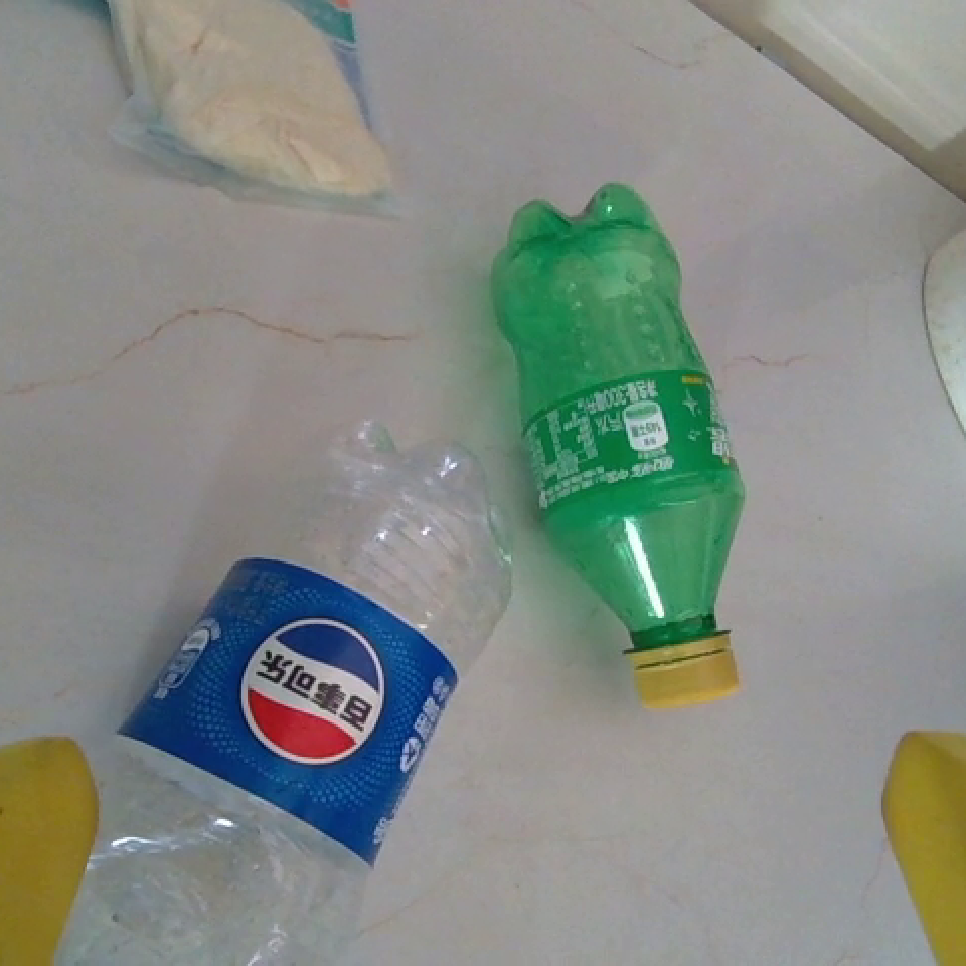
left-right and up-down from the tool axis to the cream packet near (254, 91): Left by 6.8 cm, then up by 7.5 cm
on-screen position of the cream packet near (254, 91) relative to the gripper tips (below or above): Above
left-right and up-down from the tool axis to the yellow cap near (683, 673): Right by 5.7 cm, then down by 7.4 cm
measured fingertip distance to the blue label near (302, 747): 5.8 cm
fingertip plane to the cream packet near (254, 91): 19.1 cm
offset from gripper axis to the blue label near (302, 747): Left by 3.2 cm, then down by 3.1 cm
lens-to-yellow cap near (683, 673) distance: 22.4 cm
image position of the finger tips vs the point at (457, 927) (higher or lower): Higher
